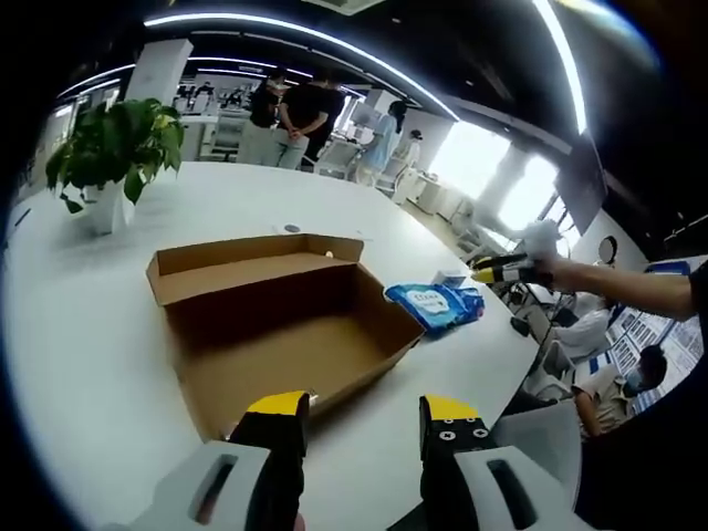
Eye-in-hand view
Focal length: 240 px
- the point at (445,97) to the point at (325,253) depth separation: 3049 mm
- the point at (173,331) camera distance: 180 mm
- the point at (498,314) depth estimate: 671 mm
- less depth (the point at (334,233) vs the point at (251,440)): The point at (251,440)
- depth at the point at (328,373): 294 mm
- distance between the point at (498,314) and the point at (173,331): 807 mm
